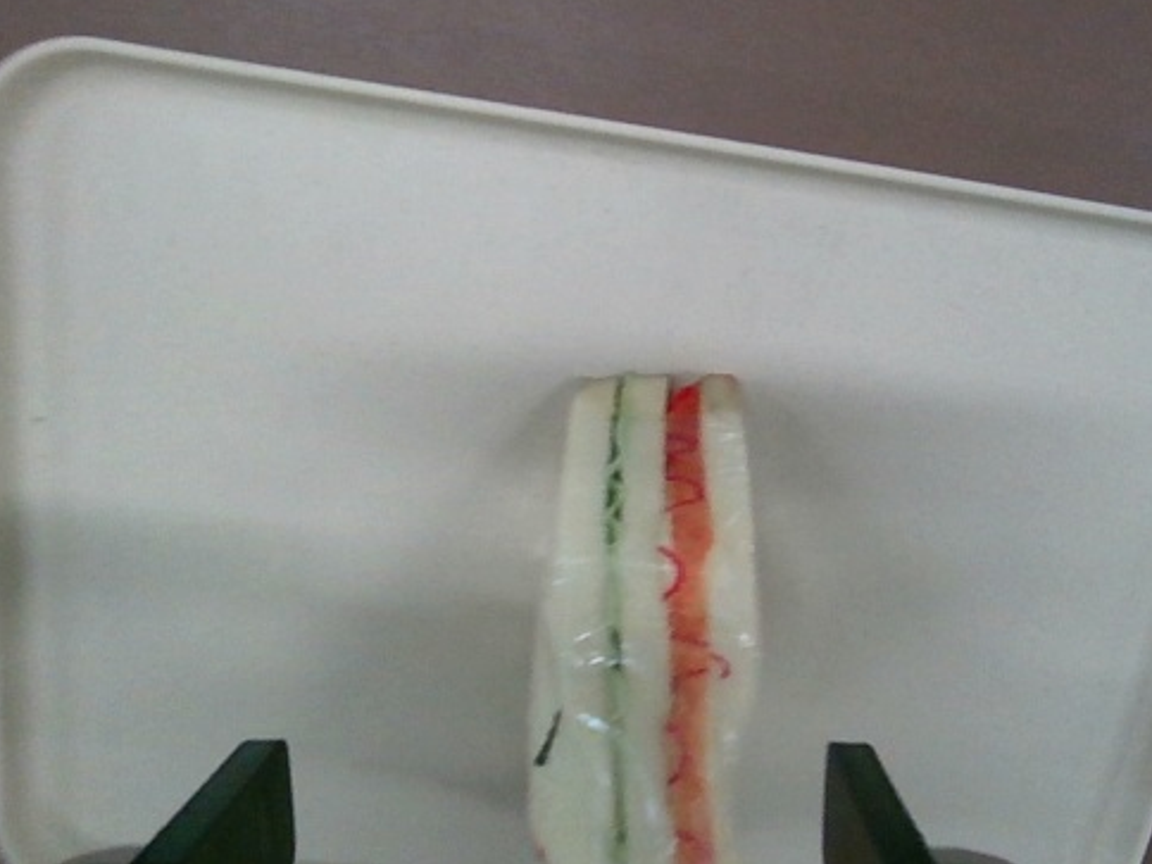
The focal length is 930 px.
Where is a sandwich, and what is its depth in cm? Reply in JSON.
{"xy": [648, 689], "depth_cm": 20.7}
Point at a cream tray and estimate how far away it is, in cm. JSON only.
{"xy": [222, 355], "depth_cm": 26.2}
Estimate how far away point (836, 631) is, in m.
0.297
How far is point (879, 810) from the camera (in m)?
0.124
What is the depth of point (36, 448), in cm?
26.5
